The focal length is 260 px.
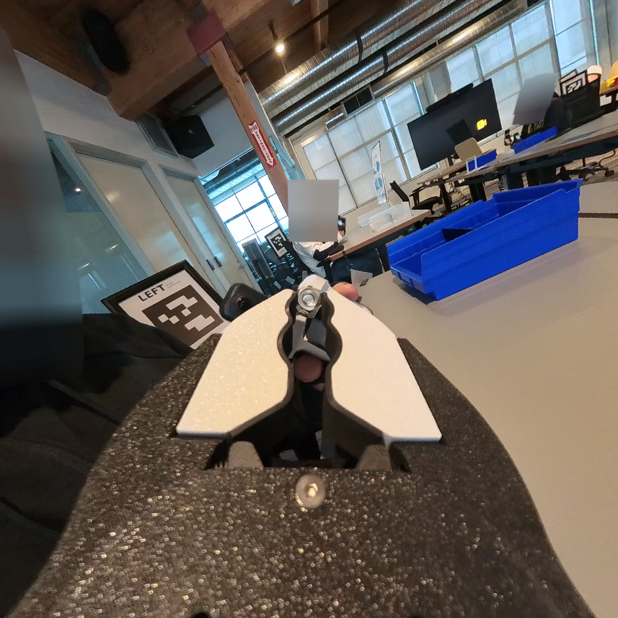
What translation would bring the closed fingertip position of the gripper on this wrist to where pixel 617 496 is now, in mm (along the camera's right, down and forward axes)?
(201, 133, 25)

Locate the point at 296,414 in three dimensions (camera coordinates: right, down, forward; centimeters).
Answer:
(-1.7, 14.1, 34.7)

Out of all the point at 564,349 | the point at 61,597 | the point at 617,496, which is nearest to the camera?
the point at 61,597

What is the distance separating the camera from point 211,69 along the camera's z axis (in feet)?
11.174

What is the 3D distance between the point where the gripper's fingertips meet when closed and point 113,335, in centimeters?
31.9

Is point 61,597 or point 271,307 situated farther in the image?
point 271,307

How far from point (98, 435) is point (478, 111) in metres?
6.435

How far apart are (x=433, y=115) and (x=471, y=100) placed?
23.99 inches

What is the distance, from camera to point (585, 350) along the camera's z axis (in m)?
0.270

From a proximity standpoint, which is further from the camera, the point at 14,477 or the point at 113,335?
the point at 113,335

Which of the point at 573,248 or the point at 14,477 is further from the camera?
the point at 573,248

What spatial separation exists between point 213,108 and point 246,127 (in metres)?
1.699

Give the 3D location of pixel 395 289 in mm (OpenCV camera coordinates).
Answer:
(218, -49, 653)

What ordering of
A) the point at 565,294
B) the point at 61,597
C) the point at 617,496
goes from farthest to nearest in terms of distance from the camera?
1. the point at 565,294
2. the point at 617,496
3. the point at 61,597

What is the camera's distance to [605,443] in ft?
0.640

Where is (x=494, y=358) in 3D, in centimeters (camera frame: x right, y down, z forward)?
(22.5, 6.0, 31.5)

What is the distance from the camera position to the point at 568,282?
1.236ft

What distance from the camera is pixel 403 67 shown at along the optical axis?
4.935 metres

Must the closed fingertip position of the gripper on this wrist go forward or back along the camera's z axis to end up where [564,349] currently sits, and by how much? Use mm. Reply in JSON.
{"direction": "forward", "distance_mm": 139}

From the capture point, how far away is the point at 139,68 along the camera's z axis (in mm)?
2582

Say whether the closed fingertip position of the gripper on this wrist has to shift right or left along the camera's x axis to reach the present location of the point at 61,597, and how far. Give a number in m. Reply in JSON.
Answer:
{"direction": "left", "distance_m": 0.035}

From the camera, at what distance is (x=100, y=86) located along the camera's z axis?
8.426 feet

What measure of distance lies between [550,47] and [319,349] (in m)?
8.105

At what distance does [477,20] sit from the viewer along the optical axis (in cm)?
454.3

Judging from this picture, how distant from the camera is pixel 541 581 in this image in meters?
0.041

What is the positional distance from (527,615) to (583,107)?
4657mm

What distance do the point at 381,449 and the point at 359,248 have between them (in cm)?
191.4
